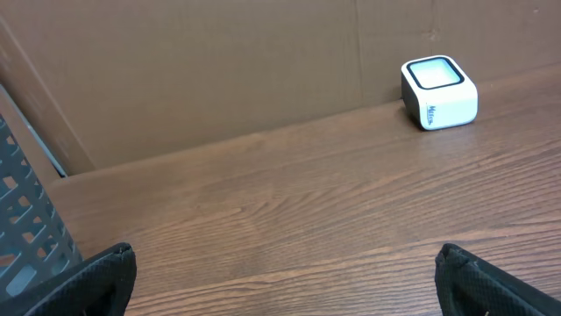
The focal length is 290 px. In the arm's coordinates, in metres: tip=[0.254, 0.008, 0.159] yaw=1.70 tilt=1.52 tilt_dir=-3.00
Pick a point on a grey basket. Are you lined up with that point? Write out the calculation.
Grey basket: pixel (39, 253)
Going straight down, the gripper lands: below the image
Error right in the image ≈ -0.228 m
Error up in the image ≈ 0.105 m
Image right, in the arm's axes = (cos(yaw), sin(yaw)) = (cos(1.70), sin(1.70)) = (-0.129, 0.992)
Image up, in the arm's axes = (-sin(yaw), cos(yaw)) = (-0.992, -0.129)
Move = error right * image right + error up * image up = -0.228 * (-0.129, 0.992) + 0.105 * (-0.992, -0.129) = (-0.075, -0.240) m
Target = tip + move = (0.254, 0.008) + (-0.075, -0.240) = (0.179, -0.232) m
Distance to move = sqrt((-0.075)^2 + (-0.240)^2) = 0.251 m
Lined up (within 0.02 m)? 0.251 >= 0.02, so no
